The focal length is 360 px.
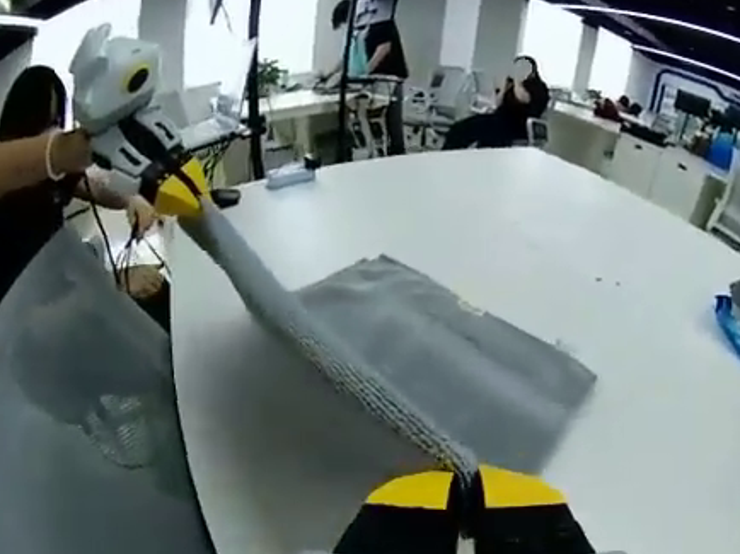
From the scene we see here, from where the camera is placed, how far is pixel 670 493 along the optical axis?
0.194m

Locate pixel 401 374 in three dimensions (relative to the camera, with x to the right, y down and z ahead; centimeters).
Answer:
(3.0, 9.6, 34.7)

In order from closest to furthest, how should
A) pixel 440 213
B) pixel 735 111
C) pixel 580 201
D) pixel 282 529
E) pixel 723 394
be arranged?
pixel 282 529, pixel 723 394, pixel 440 213, pixel 580 201, pixel 735 111

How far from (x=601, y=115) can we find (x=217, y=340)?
13.209 feet

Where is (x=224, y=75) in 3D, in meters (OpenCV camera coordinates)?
(-0.520, -0.659, 0.997)

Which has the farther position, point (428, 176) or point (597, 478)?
point (428, 176)

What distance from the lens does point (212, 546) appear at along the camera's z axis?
0.704 ft

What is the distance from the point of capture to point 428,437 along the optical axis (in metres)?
0.122

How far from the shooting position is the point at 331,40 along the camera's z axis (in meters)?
4.395

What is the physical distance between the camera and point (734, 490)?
167 millimetres

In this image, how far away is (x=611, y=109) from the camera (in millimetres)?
2878

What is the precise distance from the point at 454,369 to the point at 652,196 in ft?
8.845

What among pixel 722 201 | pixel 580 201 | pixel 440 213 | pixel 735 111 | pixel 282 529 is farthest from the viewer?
pixel 735 111

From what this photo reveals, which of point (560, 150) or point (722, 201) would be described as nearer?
point (722, 201)

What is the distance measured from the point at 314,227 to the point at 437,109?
3358mm

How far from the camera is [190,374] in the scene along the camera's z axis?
36.1 centimetres

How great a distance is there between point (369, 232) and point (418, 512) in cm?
54.5

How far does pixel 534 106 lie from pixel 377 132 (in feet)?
4.102

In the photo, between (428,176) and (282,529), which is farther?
(428,176)

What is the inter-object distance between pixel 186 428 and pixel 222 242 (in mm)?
189

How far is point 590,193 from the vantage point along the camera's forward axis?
81.9 cm

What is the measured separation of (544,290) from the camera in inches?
18.04

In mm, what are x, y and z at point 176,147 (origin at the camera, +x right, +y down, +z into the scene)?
(-184, -119, 284)
